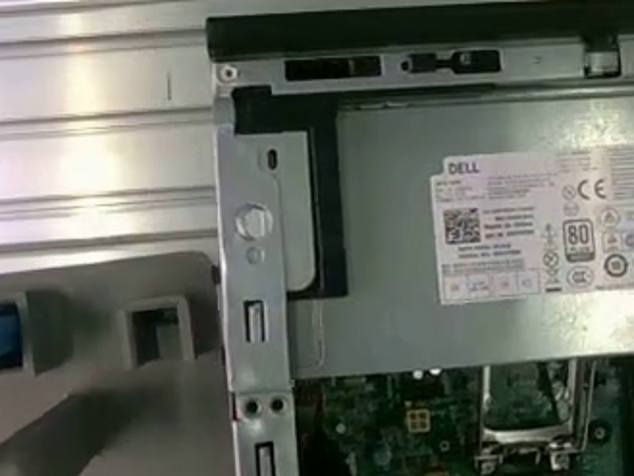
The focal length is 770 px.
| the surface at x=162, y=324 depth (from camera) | 13.6 in |
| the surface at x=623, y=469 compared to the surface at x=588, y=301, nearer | the surface at x=588, y=301 |
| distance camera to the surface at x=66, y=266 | 14.4 in |
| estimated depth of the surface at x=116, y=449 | 14.3 in |
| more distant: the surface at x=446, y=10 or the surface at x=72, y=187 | the surface at x=72, y=187 |
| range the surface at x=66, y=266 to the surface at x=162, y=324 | 2.4 in |
